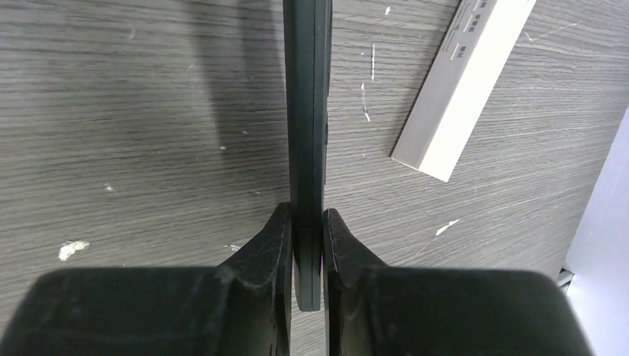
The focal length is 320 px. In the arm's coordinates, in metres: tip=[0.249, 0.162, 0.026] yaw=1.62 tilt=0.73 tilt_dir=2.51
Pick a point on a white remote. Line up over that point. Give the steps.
White remote: at (460, 81)
Spot straight below the gripper: (292, 201)
Offset right in the image: about 0.087 m
Offset up in the image: about 0.058 m
Image right, in the arm's axes = (cos(yaw), sin(yaw)) = (cos(1.62), sin(1.62)) = (-0.049, 0.999)
Image up, in the arm's axes = (-sin(yaw), cos(yaw)) = (-0.999, -0.049)
Move = offset right * image right + offset up * image up = 0.087 * (-0.049, 0.999) + 0.058 * (-0.999, -0.049) = (-0.062, 0.084) m
Goal = tip + move = (0.249, 0.162) + (-0.062, 0.084) = (0.187, 0.246) m
Distance to move = sqrt((-0.062)^2 + 0.084^2) = 0.104 m
Already lined up (within 0.02 m)? 0.104 >= 0.02, so no
